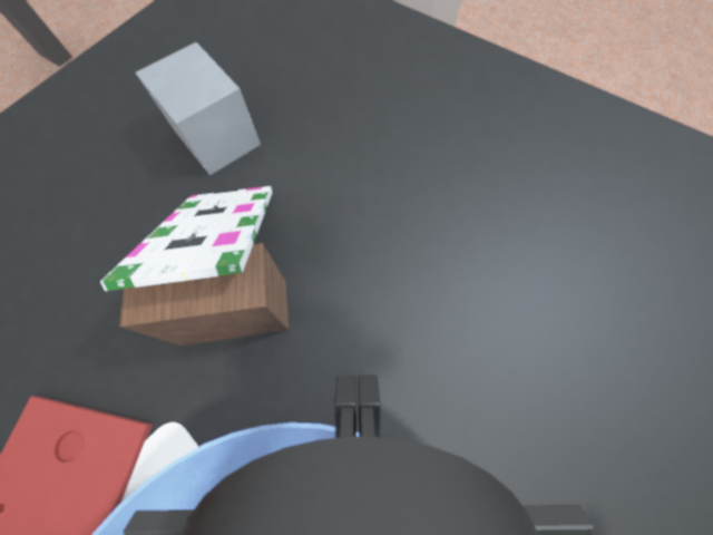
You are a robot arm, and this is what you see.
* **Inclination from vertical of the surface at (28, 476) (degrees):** 90
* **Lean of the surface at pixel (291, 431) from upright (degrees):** 26
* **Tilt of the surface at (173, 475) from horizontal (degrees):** 66
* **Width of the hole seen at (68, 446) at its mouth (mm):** 22
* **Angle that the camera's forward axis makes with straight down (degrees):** 21
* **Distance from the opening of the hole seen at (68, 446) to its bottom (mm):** 4
